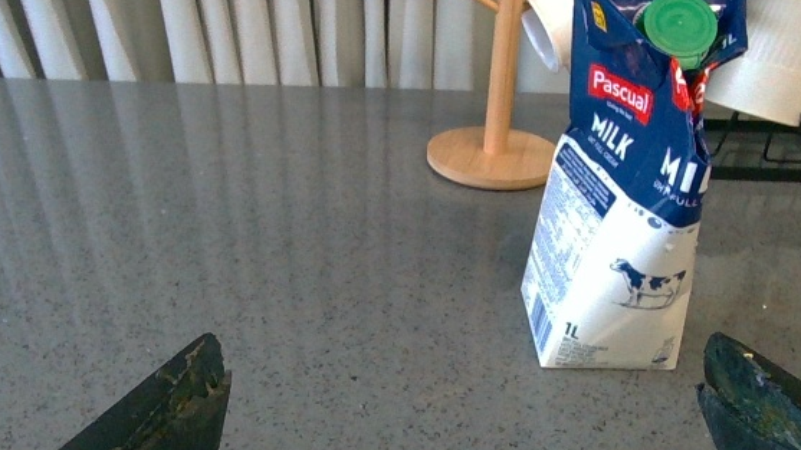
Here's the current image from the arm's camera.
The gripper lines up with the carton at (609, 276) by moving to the right.
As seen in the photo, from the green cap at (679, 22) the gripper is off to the left.
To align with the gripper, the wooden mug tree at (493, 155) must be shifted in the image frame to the left.
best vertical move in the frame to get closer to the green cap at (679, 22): up
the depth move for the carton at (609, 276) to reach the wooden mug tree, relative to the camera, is farther
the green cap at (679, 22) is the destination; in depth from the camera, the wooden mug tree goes closer
